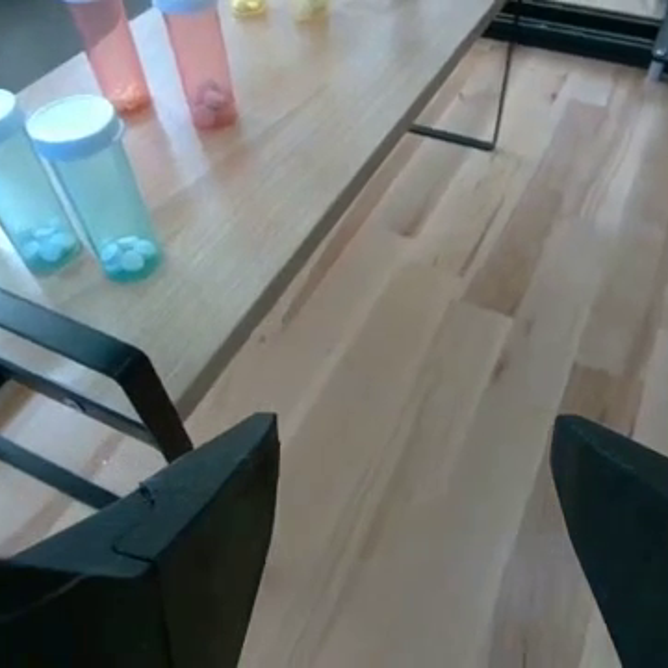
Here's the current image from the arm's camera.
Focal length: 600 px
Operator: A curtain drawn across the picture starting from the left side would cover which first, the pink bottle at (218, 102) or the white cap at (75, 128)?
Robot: The white cap.
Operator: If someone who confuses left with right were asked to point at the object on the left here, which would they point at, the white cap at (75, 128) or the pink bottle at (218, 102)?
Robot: The pink bottle.
